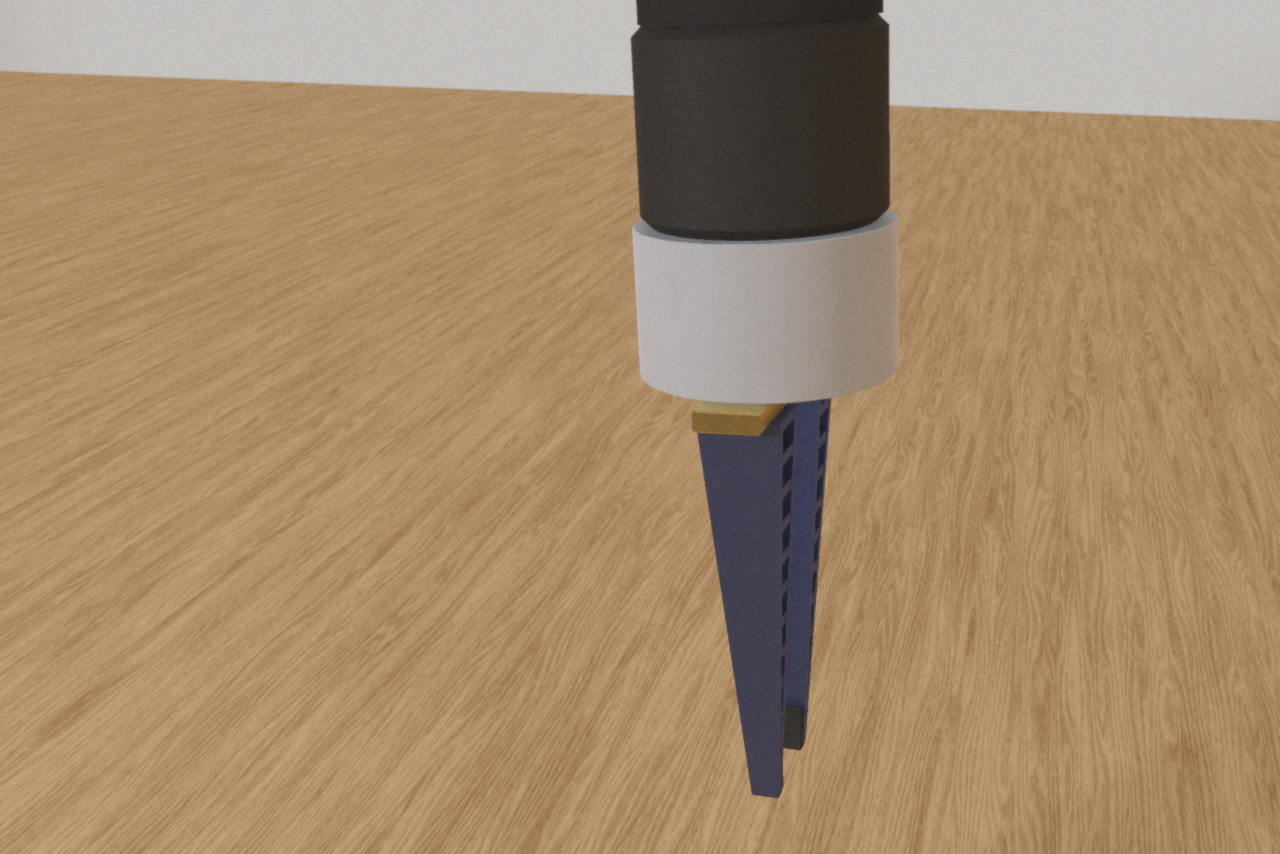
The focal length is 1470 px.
[INFO] front-most of pixel (204,93), pixel (887,175): pixel (887,175)
[INFO] pixel (900,177) depth (from camera): 118.6 inches
[INFO] farther object (pixel (842,370) | pixel (939,703)): pixel (939,703)
[INFO] extra depth of pixel (488,254) over pixel (719,621): 46.9 inches
[INFO] pixel (488,254) → pixel (204,93) length: 92.4 inches
